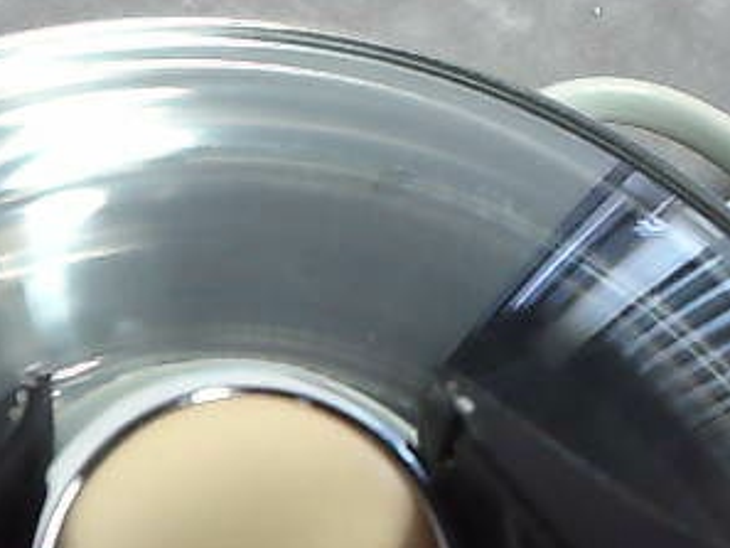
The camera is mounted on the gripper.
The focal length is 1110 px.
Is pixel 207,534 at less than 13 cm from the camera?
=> yes
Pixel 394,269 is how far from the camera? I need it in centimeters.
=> about 19.0 cm
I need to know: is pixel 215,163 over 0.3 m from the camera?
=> no
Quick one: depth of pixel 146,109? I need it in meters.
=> about 0.180 m
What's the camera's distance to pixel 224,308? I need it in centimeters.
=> about 19.1 cm
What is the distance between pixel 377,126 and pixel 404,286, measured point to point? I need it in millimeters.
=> about 27 mm
